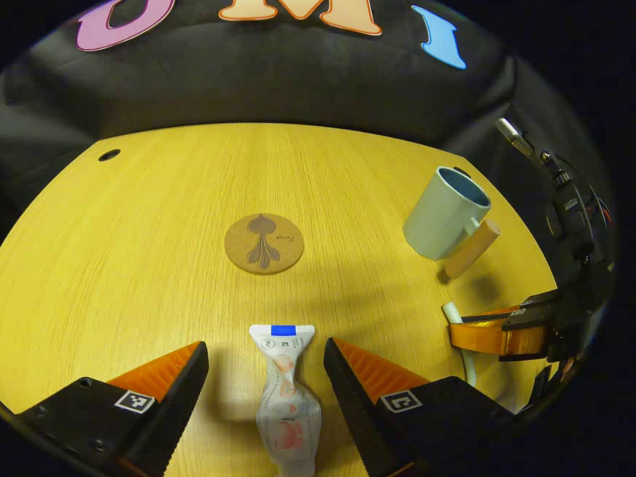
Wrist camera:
please estimate depth for the toothpaste tube located at (287, 405)
A. 0.117 m B. 0.207 m C. 0.066 m D. 0.038 m
-> A
Could you work out the distance between the white toothbrush located at (453, 313) and the tabletop located at (128, 238)?
A. 0.243 m B. 0.574 m C. 0.373 m
-> C
Where along the depth axis is the tabletop located at (128, 238), counting from the camera?
A. 0.205 m B. 0.141 m C. 0.097 m D. 0.297 m
-> A
In this picture, how far from the camera is the white toothbrush located at (453, 313)?
A. 0.314 m B. 0.205 m
-> B
Report the depth value at point (273, 211).
A. 0.410 m B. 0.279 m
-> B
Can you tell how far point (329, 303) is from the camera?
A. 0.203 m B. 0.102 m
-> A
How far does the camera sit from point (175, 334)?
A. 0.084 m B. 0.151 m
-> B
